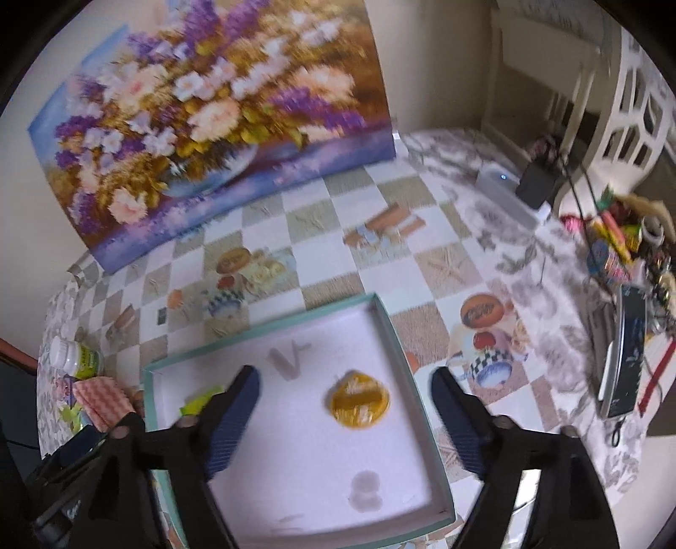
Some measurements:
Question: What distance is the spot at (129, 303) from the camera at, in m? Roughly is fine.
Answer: It's roughly 0.33 meters from the lens.

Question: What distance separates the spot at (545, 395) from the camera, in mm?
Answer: The spot at (545, 395) sits about 199 millimeters away.

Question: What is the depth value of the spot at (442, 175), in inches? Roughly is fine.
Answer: 13 inches from the camera.

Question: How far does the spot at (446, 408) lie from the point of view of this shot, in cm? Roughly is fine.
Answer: Somewhere near 9 centimeters.

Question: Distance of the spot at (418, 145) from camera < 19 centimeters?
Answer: no

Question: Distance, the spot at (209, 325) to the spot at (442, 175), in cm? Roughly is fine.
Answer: Looks like 39 centimeters.

